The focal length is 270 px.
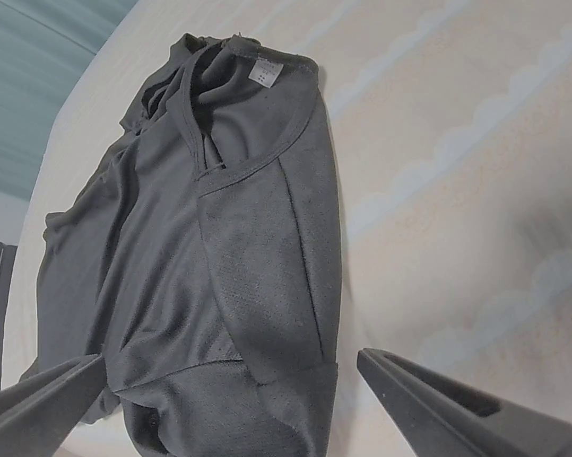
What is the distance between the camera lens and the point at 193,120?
21.7 centimetres

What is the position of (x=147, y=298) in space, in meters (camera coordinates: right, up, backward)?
(-0.117, -0.061, -0.211)

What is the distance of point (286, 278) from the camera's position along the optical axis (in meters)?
0.137

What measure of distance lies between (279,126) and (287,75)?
4.7 centimetres

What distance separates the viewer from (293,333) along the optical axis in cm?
12.3

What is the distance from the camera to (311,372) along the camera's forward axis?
0.111m

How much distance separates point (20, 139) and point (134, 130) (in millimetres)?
2045

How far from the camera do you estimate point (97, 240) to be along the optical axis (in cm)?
29.0

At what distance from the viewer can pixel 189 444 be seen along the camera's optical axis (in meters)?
0.128

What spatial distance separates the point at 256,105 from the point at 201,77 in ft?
0.177

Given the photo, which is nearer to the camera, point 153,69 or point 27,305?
point 153,69

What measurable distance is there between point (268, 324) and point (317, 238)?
5.0 cm

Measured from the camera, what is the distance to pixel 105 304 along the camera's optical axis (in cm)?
23.8

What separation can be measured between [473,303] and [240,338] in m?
0.110

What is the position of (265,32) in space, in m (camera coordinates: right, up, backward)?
(-0.013, 0.195, -0.239)

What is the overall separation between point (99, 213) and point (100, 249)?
55mm

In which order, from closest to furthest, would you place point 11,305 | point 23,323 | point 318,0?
1. point 318,0
2. point 23,323
3. point 11,305

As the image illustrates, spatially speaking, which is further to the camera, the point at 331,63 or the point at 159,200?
the point at 159,200

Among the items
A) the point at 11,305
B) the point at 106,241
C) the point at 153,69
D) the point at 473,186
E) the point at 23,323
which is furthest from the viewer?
the point at 11,305

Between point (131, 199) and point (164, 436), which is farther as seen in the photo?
point (131, 199)

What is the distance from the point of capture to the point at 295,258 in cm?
14.0

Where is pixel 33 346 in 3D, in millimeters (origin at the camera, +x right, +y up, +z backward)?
(-480, -245, -368)

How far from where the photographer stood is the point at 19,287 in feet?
1.772
